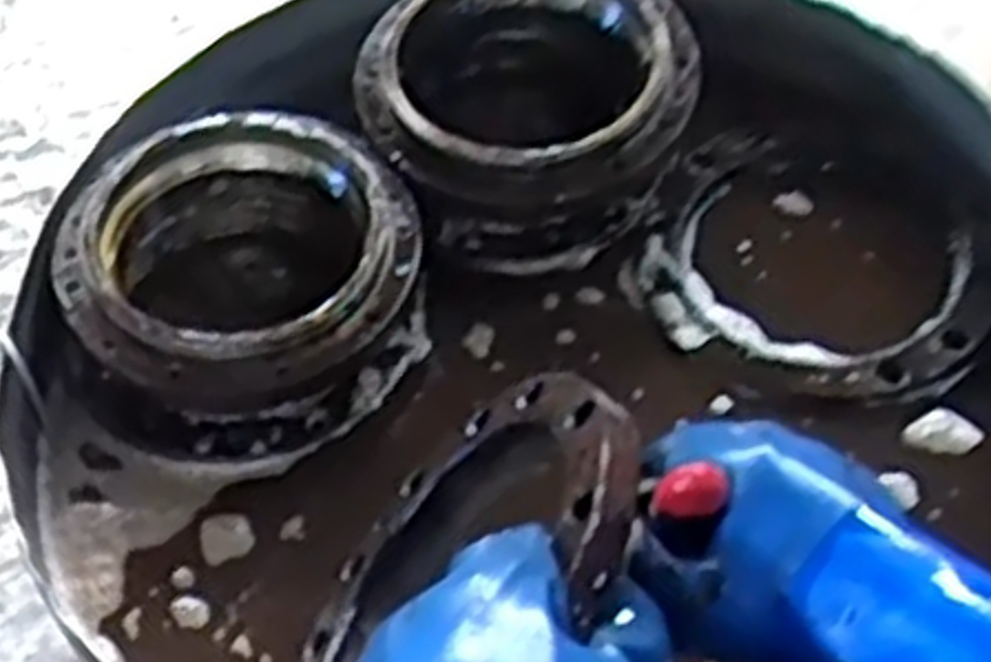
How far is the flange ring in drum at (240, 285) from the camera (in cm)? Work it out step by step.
Opposite edges: (52, 285), (423, 285)
Physical span ≈ 20.7 cm
Apparent span = 423 - 52 = 371 px
Focal length ≈ 1460 px
Depth = focal length × physical span / apparent span = 1460 × 20.7 / 371 = 81.5 cm
